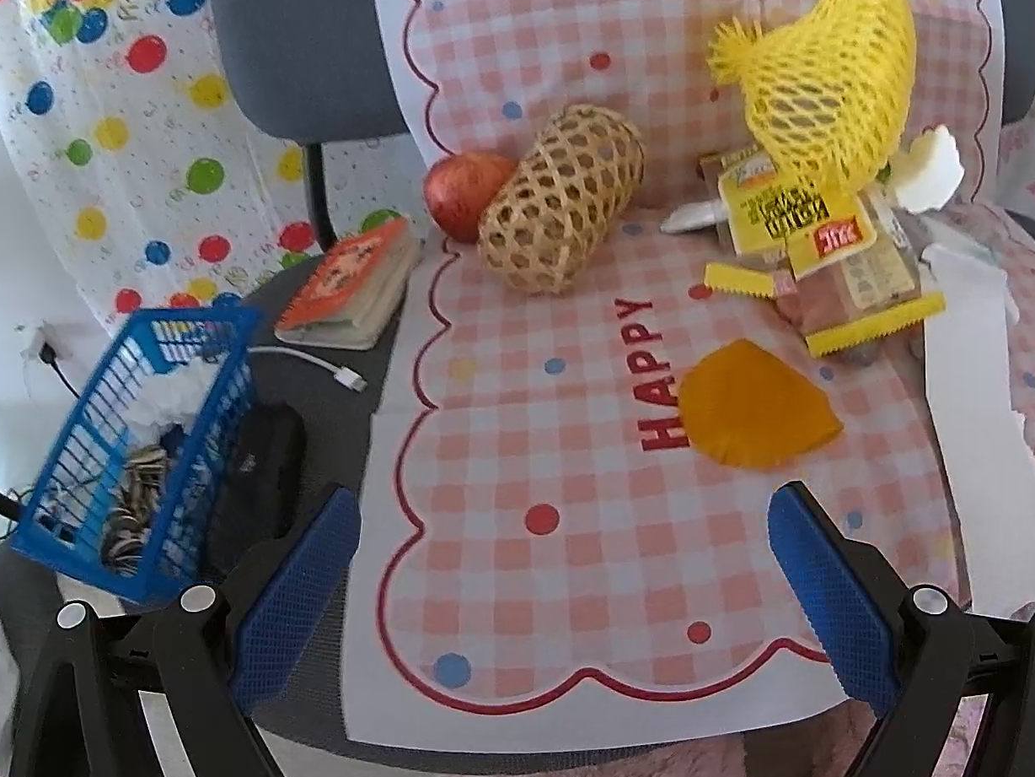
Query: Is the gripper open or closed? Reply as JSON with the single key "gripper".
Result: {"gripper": "open"}
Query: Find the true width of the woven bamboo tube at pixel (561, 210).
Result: about 3 in
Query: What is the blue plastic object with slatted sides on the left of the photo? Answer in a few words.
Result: A blue plastic basket
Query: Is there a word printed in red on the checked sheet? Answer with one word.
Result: Yes
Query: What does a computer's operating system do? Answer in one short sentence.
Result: It manages the computer's hardware and lets other programs run.
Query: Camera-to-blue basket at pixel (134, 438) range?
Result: about 9 in
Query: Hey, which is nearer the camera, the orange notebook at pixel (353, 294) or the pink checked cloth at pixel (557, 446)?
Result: the pink checked cloth
